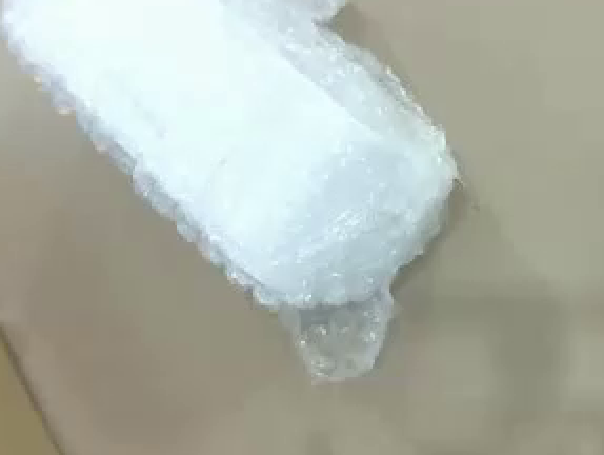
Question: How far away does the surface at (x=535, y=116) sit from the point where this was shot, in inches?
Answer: 9.8

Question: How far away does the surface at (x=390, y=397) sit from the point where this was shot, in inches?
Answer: 9.7

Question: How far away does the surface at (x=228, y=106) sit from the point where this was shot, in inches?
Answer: 7.5

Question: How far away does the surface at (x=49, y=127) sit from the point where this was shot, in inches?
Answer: 12.1

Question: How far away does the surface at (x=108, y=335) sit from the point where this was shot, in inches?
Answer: 11.1

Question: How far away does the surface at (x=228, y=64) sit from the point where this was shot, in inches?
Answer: 7.5

